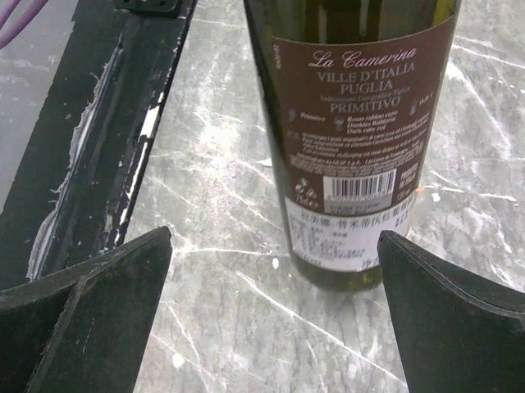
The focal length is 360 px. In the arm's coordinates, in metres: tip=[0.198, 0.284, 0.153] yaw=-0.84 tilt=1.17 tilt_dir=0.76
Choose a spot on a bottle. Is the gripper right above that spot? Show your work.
Bottle: at (350, 55)
Going straight down, the gripper lands at: (294, 270)
Gap right in the picture: about 0.031 m
Gap up in the picture: about 0.049 m
Picture right, in the arm's axes = (cos(yaw), sin(yaw)) = (cos(-0.84), sin(-0.84)) = (0.667, -0.745)
Picture up, in the arm's axes = (-sin(yaw), cos(yaw)) = (0.745, 0.667)
Move = gap right * picture right + gap up * picture up = 0.031 * (0.667, -0.745) + 0.049 * (0.745, 0.667) = (0.057, 0.010) m
Goal = tip + move = (0.198, 0.284) + (0.057, 0.010) = (0.255, 0.294) m
Length of the move = sqrt(0.057^2 + 0.010^2) = 0.058 m
Lined up (within 0.02 m)? 0.058 >= 0.02, so no
